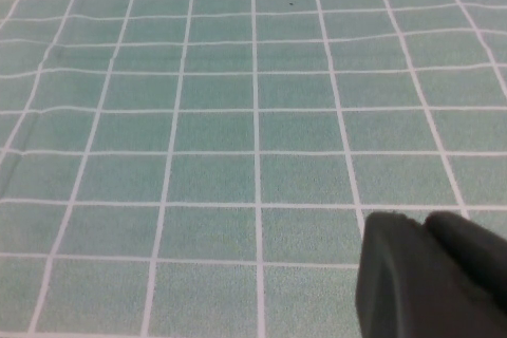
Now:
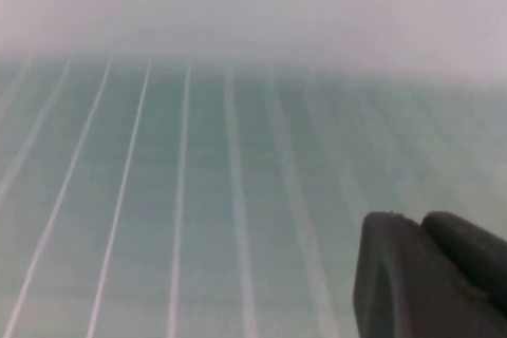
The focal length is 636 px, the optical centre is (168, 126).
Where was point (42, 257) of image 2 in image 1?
[114, 67]
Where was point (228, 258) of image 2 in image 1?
[306, 54]
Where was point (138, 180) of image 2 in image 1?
out of view
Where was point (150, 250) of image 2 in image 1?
[223, 54]
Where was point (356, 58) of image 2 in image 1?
out of view
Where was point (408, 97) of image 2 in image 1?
out of view
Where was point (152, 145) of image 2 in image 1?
out of view
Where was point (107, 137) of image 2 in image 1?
out of view
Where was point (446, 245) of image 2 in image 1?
on the gripper
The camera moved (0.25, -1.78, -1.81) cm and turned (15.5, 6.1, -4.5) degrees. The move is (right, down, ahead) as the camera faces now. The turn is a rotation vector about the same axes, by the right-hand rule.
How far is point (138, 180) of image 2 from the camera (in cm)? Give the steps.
In image 1: out of view, so can't triangulate
Estimated depth ≈ 51.4 cm
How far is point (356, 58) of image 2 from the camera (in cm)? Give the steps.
In image 1: out of view, so can't triangulate
Estimated depth ≈ 66.9 cm
